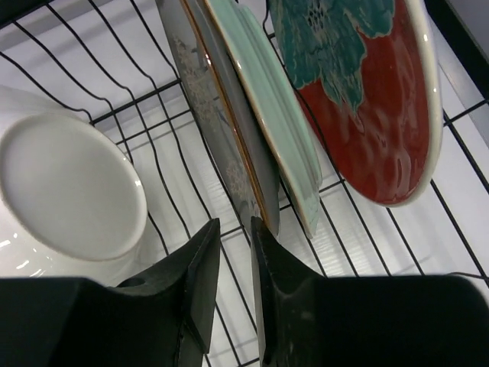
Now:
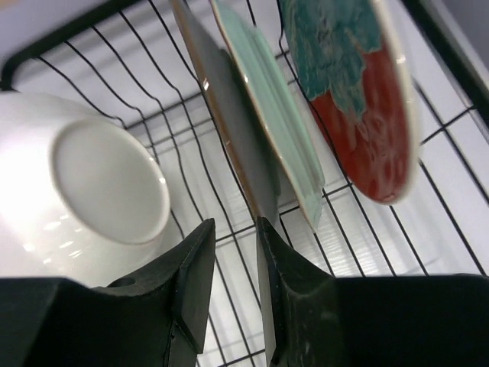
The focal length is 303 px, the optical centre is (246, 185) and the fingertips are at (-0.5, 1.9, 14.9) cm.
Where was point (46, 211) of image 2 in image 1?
out of view
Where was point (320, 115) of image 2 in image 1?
[309, 105]
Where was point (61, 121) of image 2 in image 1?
[12, 117]
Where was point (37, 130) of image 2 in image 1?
out of view
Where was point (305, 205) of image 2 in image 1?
[304, 207]
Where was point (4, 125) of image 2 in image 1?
out of view
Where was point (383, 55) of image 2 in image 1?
[395, 39]
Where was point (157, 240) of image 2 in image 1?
[134, 250]
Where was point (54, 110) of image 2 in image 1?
[4, 104]
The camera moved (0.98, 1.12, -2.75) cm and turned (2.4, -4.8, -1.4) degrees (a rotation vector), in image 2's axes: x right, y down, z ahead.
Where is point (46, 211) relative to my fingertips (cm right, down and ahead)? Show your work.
Match in image 1: out of view, so can't triangulate
Depth by eye: about 19.5 cm
Right of the camera = (x - centre x) * depth / focal length = (46 - 246) * 19.5 / 303 = -12.9 cm
Down from the camera = (y - centre y) * depth / focal length = (211 - 185) * 19.5 / 303 = 1.7 cm
Offset = (right, down, depth) - fingertips = (-12.9, 1.7, 19.5) - (-0.5, 1.9, 14.9) = (-12.4, -0.2, 4.6) cm
Would the fingertips close on that exact spot? no
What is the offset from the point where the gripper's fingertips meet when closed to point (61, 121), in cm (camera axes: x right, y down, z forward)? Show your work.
Match in image 1: (12, 117)
Lens distortion: small
With the camera's turn undone = (12, 117) rotated by (-2.4, 4.8, 1.4) degrees = (53, 129)
Disparity in x = 53 - 61 = -8 px, too small to triangulate
Depth by eye: about 23.1 cm
Right of the camera: about -14.3 cm
Down from the camera: about -4.9 cm
Offset = (right, down, depth) - fingertips = (-14.3, -4.9, 23.1) - (-0.5, 1.9, 14.9) = (-13.8, -6.8, 8.2) cm
Would the fingertips close on that exact spot? no
